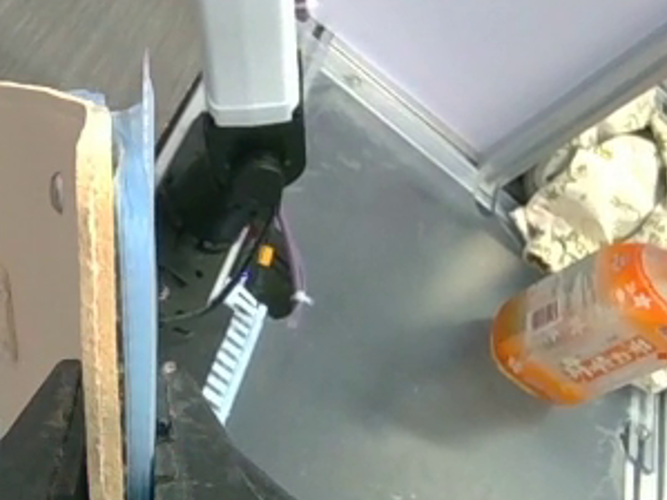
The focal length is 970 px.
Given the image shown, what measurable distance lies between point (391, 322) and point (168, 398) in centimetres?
69.3

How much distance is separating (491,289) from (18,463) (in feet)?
2.765

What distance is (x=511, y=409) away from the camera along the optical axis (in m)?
0.854

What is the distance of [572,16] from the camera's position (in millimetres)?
884

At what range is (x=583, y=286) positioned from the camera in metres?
0.808

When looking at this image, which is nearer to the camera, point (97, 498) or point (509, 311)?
point (97, 498)

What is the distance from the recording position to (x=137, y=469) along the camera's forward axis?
10.2cm

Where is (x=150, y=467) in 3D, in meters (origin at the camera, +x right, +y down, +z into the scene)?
(-0.020, 0.024, 0.103)

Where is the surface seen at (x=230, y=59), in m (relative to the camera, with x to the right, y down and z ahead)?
(-0.059, -0.107, 0.541)

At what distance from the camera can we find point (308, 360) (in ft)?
2.387

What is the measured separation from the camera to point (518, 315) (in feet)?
2.808

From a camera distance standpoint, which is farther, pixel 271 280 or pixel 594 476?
pixel 594 476

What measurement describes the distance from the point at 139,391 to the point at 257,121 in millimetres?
488

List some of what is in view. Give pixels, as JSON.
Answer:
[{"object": "holder", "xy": [45, 222]}]

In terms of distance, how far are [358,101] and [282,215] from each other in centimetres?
19.8

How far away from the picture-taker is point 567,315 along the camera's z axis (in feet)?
2.671

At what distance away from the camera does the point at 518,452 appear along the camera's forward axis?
0.836m
